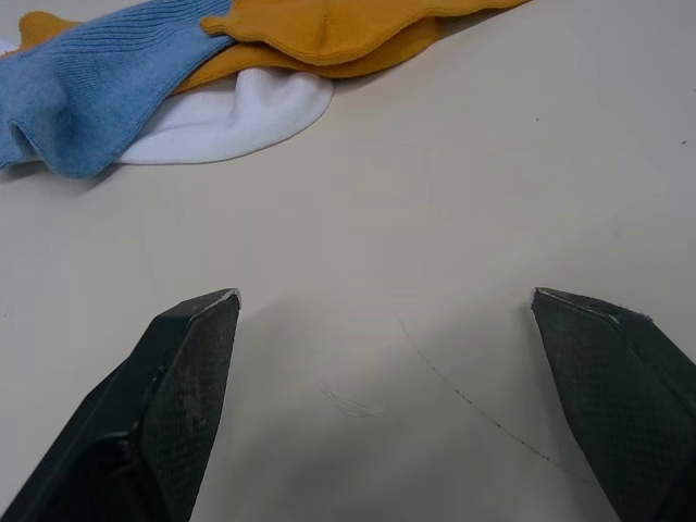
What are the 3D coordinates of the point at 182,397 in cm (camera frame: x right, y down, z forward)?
(-2.6, 2.1, 6.6)

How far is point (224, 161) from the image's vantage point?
0.164 metres

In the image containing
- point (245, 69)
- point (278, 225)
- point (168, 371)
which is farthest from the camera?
point (245, 69)

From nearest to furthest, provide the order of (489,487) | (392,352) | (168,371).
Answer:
1. (168,371)
2. (489,487)
3. (392,352)

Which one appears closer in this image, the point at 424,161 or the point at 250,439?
the point at 250,439

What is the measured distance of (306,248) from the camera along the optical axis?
13.2cm

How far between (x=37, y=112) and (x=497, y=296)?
0.535 feet

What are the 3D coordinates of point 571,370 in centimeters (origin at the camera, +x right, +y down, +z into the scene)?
(4.4, 2.1, 8.3)

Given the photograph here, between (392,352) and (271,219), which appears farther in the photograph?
(271,219)

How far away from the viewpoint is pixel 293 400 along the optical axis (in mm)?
103

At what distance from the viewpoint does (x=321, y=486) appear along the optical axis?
90mm

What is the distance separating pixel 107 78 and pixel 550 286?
0.637 feet

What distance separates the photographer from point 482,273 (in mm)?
116

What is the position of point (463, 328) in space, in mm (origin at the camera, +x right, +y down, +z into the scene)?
(29, 17, 107)

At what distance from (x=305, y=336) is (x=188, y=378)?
4.6 cm

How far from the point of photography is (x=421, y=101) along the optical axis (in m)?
0.171

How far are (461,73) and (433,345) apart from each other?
127mm

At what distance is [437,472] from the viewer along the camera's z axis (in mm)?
89

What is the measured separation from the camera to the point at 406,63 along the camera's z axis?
7.47 inches

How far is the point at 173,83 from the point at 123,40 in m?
0.036

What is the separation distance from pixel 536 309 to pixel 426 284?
28 mm

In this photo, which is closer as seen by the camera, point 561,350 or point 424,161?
point 561,350

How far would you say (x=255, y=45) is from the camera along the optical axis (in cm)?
17.4
